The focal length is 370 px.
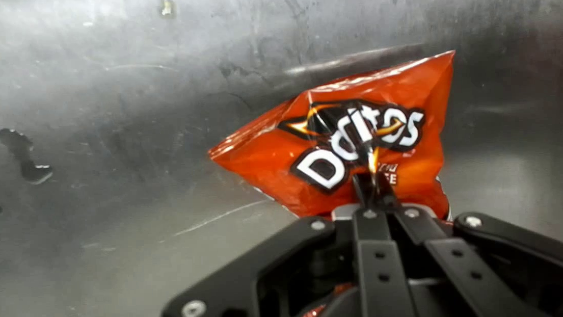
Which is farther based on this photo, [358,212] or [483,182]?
[483,182]

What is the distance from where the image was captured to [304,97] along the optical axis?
151 mm

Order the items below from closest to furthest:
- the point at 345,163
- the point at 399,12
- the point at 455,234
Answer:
the point at 455,234 → the point at 345,163 → the point at 399,12

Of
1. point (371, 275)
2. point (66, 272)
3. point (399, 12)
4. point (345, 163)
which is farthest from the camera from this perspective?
point (66, 272)

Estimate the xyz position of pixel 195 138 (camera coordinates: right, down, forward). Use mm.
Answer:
(-49, -11, 214)

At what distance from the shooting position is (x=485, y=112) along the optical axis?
8.75 inches

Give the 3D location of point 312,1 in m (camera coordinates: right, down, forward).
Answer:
(0.016, -0.081, 0.192)

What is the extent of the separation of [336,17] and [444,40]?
0.06m

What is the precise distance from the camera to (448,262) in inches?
3.53

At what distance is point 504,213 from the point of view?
24.3cm

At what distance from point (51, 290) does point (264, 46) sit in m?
0.20

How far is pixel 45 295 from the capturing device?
23.9cm

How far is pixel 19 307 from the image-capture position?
23.9cm

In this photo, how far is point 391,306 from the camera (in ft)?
0.25

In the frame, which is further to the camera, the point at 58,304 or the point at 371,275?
the point at 58,304

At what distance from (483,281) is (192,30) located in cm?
17.1

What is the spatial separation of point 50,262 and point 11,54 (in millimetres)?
121

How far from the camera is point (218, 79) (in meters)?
0.20

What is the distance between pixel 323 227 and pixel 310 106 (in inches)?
2.05

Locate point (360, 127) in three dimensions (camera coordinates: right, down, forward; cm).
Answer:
(3.1, -1.2, 14.4)

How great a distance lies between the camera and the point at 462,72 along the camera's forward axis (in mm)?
213

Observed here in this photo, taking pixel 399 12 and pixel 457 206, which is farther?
pixel 457 206
